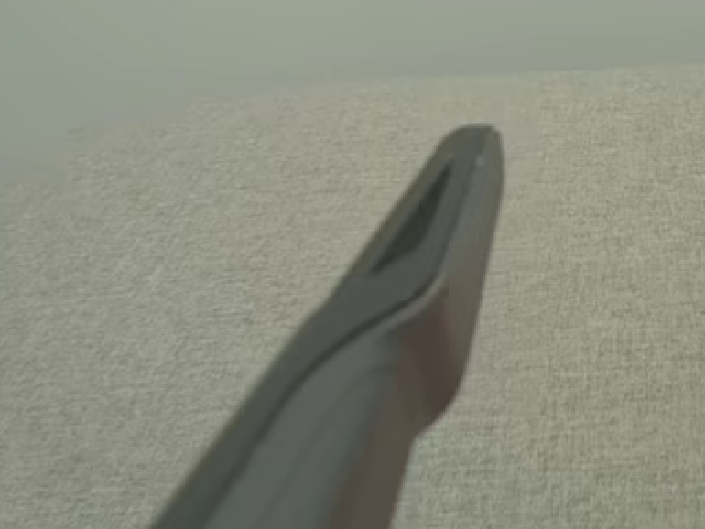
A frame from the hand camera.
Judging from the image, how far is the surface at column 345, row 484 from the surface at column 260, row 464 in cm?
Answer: Straight-line distance, the surface at column 345, row 484 to the surface at column 260, row 464: 0.6 cm.
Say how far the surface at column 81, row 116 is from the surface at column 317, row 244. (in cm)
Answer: The segment joining the surface at column 81, row 116 and the surface at column 317, row 244 has a length of 59.8 cm.
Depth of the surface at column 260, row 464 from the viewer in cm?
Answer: The camera sees the surface at column 260, row 464 at a depth of 7.1 cm.
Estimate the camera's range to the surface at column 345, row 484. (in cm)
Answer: The surface at column 345, row 484 has a depth from the camera of 7.2 cm.
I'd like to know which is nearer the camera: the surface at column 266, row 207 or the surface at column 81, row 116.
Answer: Of the surface at column 266, row 207 and the surface at column 81, row 116, the one in front from the camera's view is the surface at column 266, row 207.
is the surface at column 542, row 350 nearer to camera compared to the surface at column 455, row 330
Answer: No.
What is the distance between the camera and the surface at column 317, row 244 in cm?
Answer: Seen from the camera, the surface at column 317, row 244 lies at a depth of 33.6 cm.
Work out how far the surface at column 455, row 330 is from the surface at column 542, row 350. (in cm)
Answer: From the surface at column 455, row 330 to the surface at column 542, row 350 it is 18.3 cm.
